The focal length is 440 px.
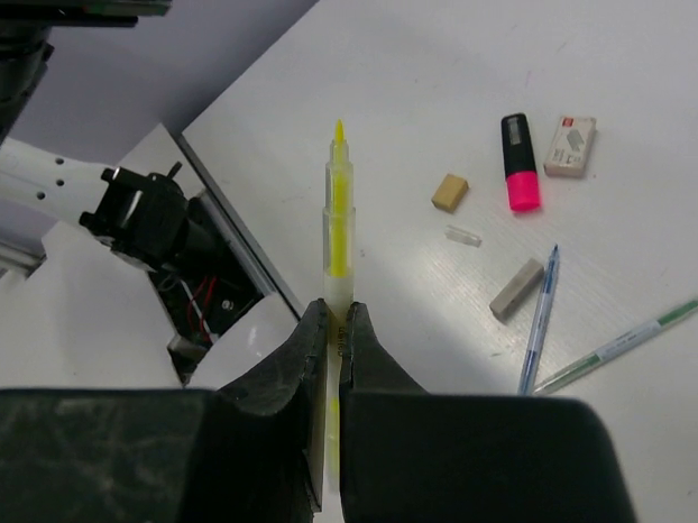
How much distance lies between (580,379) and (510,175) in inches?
7.25

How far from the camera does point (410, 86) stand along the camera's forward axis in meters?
0.511

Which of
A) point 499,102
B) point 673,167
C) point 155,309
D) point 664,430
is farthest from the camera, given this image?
point 155,309

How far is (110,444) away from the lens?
0.032 meters

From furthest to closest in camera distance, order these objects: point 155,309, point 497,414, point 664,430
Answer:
point 155,309, point 664,430, point 497,414

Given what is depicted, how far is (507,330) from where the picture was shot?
1.181ft

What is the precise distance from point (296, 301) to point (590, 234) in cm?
28.2

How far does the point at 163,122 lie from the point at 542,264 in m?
0.606

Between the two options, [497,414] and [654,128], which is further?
[654,128]

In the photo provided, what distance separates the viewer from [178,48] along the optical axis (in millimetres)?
641

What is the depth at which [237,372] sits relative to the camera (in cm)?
44.8

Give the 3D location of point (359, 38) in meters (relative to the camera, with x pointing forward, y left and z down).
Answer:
(0.583, -0.014, -0.298)

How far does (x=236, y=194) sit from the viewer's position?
56.7 cm

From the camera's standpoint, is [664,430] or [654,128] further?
[654,128]

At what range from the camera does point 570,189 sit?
1.256ft

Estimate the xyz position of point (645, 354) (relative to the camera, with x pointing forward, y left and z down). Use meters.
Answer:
(0.312, -0.215, 0.067)

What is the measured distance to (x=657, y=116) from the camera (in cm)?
37.4

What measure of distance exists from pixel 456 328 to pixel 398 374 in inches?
12.00

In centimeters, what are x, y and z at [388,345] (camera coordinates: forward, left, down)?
(40.0, -3.6, 7.6)

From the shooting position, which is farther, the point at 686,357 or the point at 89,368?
the point at 89,368

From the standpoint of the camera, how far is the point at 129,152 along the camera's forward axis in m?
0.698

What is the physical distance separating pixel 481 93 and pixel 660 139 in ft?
0.573

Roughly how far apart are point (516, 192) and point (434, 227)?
0.082m
